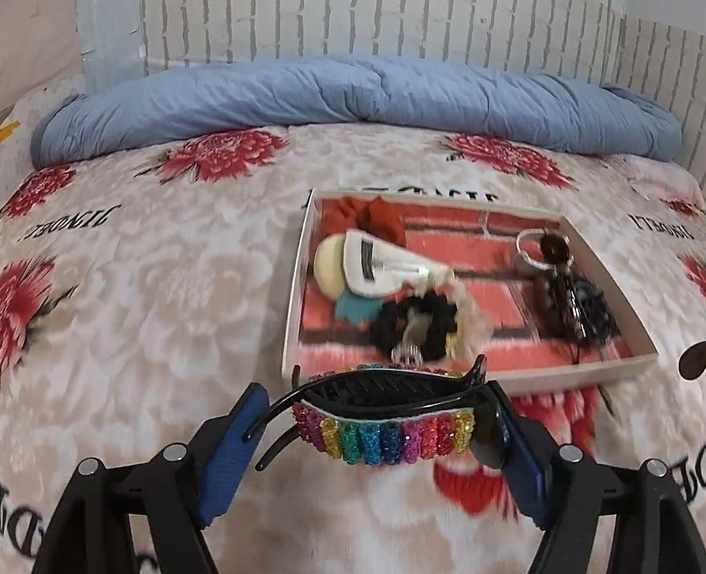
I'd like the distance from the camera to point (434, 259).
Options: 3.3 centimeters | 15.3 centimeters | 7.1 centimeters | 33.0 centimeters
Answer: 33.0 centimeters
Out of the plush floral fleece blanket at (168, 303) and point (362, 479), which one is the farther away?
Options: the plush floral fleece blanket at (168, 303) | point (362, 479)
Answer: the plush floral fleece blanket at (168, 303)
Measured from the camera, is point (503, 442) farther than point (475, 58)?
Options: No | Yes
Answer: No
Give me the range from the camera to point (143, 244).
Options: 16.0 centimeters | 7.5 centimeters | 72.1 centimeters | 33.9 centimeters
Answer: 33.9 centimeters
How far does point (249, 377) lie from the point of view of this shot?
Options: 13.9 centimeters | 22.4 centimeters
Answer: 22.4 centimeters
